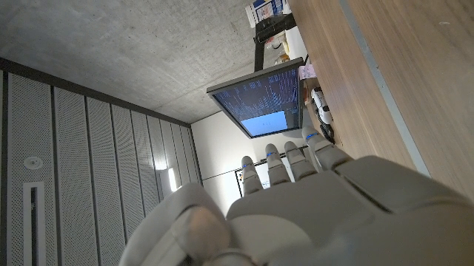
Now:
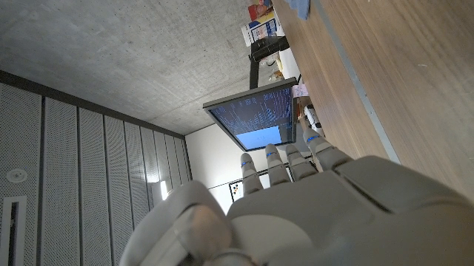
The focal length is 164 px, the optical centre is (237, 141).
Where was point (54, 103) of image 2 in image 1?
[62, 93]
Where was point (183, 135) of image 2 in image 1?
[189, 123]
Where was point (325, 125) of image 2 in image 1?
[333, 108]
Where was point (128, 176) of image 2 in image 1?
[137, 163]
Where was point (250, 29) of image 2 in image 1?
[255, 8]
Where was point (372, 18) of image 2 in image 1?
out of view
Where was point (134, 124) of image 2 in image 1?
[141, 113]
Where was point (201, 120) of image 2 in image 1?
[206, 107]
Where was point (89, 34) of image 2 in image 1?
[91, 20]
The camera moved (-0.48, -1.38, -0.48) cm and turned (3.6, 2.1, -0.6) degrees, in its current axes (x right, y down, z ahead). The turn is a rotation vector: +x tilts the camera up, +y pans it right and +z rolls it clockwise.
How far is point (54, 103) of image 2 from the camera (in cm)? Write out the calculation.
Same point in image 1: (62, 93)
Lens distortion: small
Without the rotation = (62, 93) rotated by (-3.6, -2.1, 0.6) degrees = (52, 100)
Parallax in y = 100 - 103 = -3 px, too small to triangulate
Depth by eye ~ 118.7 cm
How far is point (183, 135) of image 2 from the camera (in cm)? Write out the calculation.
Same point in image 1: (189, 123)
Lens distortion: small
Without the rotation = (189, 123) rotated by (-3.6, -2.1, 0.6) degrees = (183, 133)
Parallax in y = 133 - 135 = -2 px, too small to triangulate
Depth by eye ~ 263.5 cm
